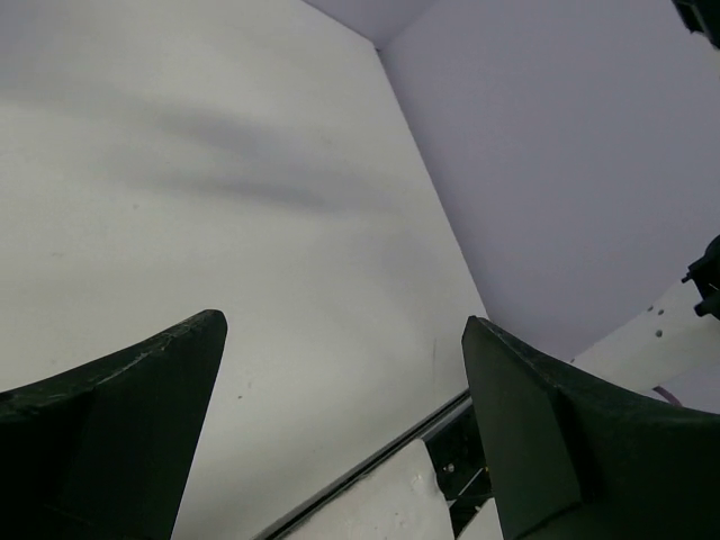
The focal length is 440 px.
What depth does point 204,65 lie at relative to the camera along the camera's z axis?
1.618ft

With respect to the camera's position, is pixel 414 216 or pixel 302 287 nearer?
pixel 302 287

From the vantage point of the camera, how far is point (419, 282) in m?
0.670

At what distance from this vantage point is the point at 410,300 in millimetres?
630

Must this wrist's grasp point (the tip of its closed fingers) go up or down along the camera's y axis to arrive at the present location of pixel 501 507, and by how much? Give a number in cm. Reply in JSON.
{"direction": "down", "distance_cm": 4.2}

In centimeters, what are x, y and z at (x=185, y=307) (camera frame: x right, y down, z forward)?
(-14.4, 2.8, 36.3)

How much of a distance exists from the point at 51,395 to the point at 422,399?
522mm

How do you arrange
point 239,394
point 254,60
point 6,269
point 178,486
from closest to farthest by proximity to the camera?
point 178,486 < point 6,269 < point 239,394 < point 254,60

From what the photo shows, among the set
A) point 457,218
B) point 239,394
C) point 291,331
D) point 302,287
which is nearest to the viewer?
point 239,394

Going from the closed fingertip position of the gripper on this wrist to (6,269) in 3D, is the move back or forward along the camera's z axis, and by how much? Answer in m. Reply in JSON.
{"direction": "forward", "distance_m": 0.130}

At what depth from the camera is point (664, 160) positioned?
0.679m

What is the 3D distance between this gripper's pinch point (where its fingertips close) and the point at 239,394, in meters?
0.254

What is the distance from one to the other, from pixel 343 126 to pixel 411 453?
47.5 centimetres

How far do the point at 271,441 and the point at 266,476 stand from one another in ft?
0.091

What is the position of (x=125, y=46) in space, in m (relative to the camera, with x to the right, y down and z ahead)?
(-0.226, -0.219, 0.421)

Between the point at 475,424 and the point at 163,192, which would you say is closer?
the point at 163,192

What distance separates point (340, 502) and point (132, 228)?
29.8 centimetres

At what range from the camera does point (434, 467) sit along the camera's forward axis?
1.682 feet

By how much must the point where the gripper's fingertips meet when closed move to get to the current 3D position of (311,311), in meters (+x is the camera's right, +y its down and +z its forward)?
(-0.046, 0.023, 0.323)

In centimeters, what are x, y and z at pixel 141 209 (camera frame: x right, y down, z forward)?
(-18.3, -5.4, 36.7)

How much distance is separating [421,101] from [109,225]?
72.5cm

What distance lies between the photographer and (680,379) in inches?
26.93

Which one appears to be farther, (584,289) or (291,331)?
(584,289)

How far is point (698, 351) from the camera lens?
1.266 feet

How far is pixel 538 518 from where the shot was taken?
0.087 meters

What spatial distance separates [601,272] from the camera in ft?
2.432

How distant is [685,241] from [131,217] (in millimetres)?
754
